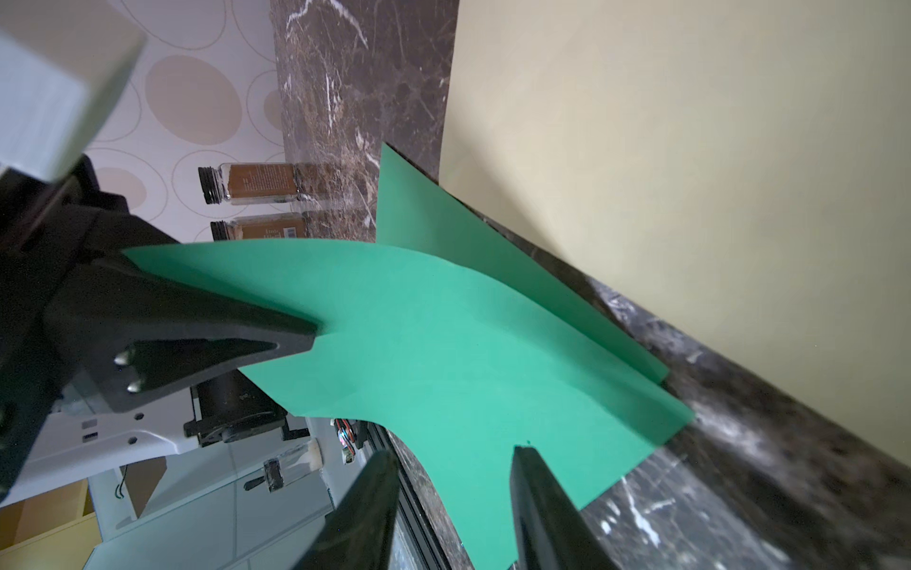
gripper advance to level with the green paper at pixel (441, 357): 7 cm
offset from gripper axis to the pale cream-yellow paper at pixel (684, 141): 6 cm right, then 8 cm up
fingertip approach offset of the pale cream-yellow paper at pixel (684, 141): 2 cm
